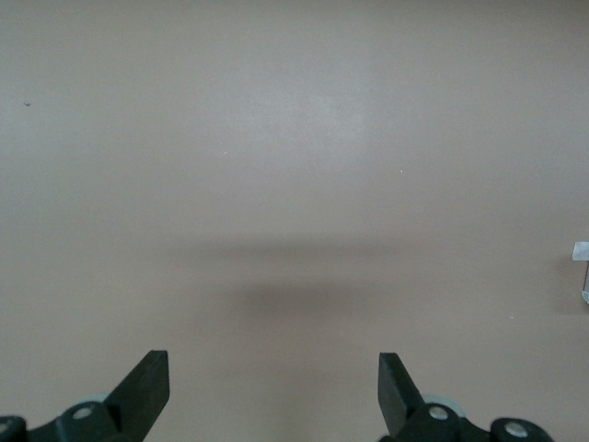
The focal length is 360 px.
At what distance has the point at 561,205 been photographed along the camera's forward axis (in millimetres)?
560

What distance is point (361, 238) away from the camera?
0.573 m

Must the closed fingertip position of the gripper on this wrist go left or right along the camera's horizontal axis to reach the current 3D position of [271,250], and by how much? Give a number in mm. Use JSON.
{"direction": "left", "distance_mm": 32}

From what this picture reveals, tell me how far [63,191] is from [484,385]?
772 mm

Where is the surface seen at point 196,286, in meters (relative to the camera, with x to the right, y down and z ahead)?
(-0.167, 0.102, 0.590)

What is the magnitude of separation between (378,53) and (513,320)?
1.588 feet

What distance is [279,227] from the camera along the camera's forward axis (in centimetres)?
57.3

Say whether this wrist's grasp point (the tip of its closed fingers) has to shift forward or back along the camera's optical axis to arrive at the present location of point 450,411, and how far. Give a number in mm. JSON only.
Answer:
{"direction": "back", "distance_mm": 57}

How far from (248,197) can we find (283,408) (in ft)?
1.220

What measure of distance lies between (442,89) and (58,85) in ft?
1.929

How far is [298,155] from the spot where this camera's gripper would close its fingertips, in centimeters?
42.7

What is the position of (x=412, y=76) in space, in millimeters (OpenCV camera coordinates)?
(174, -223, 535)

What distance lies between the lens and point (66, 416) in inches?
4.06

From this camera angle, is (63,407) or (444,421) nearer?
(444,421)

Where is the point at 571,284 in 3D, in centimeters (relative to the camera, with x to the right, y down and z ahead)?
(45.0, 9.7, 57.9)

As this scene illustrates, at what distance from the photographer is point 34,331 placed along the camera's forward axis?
606 millimetres

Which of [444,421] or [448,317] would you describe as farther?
[448,317]

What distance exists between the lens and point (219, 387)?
616 mm

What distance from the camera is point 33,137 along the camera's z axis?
1.828ft

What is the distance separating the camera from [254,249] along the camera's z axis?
57.9cm

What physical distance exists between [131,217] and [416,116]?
1.566 ft

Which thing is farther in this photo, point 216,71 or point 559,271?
point 559,271

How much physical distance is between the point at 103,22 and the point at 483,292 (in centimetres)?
72.9

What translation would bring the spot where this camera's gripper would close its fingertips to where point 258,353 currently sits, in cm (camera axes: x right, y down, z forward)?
(-5.6, 15.6, 44.2)

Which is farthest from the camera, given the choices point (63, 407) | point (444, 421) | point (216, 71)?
point (63, 407)

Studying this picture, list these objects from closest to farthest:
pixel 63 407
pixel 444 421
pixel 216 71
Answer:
pixel 444 421, pixel 216 71, pixel 63 407

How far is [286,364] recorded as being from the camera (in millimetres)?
608
